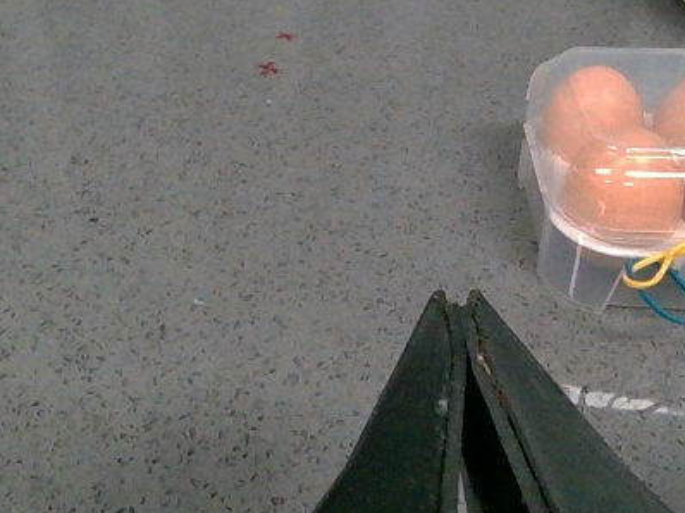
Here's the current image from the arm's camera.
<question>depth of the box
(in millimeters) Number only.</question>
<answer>231</answer>
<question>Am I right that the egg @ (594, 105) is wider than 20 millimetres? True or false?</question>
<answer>true</answer>
